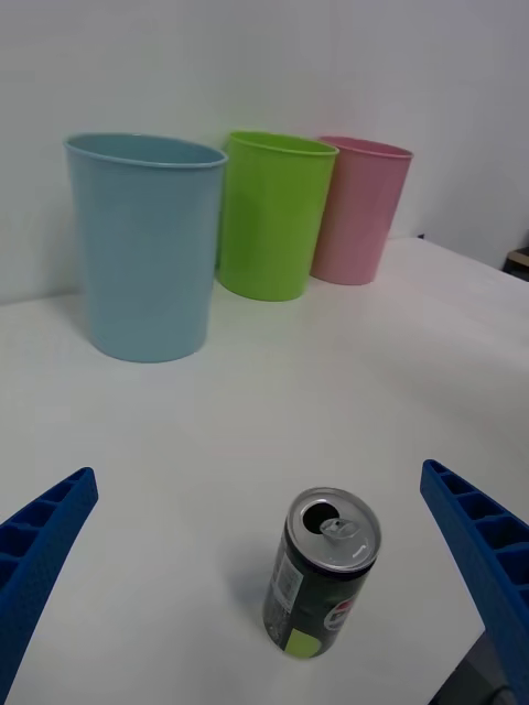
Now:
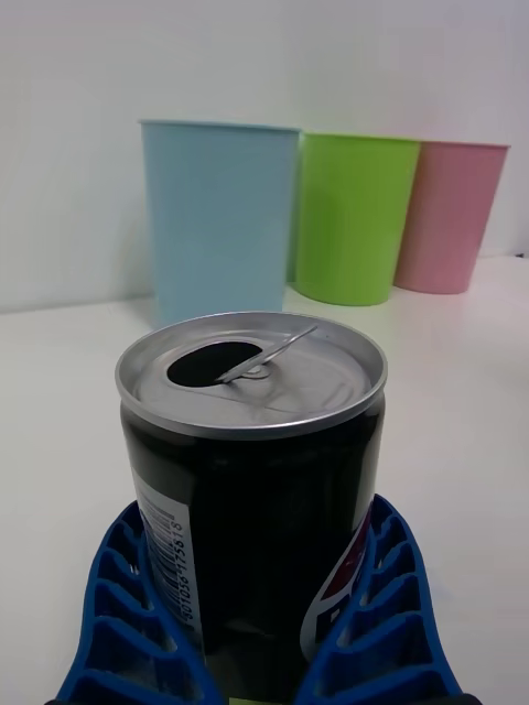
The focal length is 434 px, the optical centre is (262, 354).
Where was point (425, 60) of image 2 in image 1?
[344, 57]
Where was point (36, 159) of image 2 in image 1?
out of view
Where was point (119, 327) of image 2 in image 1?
[50, 334]
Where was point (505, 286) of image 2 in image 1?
[407, 274]
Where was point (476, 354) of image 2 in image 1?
[377, 353]
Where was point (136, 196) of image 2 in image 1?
[57, 195]
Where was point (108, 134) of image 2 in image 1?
[24, 133]
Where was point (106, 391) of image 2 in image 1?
[49, 413]
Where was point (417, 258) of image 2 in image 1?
[331, 252]
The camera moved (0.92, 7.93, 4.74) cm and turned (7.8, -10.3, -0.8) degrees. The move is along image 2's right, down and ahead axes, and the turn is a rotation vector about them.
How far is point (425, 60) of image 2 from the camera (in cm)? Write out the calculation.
In image 1: (344, 57)
Lens distortion: small
Without the rotation = (344, 57) rotated by (-7.8, 10.3, 0.8) degrees = (422, 126)
Shift in y = 126 − 60 = 66 px
Pixels from centre = 126 − 354 = -228 px
Depth = (focal length × move down − pixels from centre × move ahead) / shift = (434 × 7.93 − (-228) × 4.74) / 66 = (3441.62 − (-1080.72)) / 66 = 4522.34 / 66 = 68.5 cm
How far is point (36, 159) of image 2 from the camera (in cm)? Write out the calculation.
In image 1: out of view, so can't triangulate
Depth by eye ≈ 49.6 cm
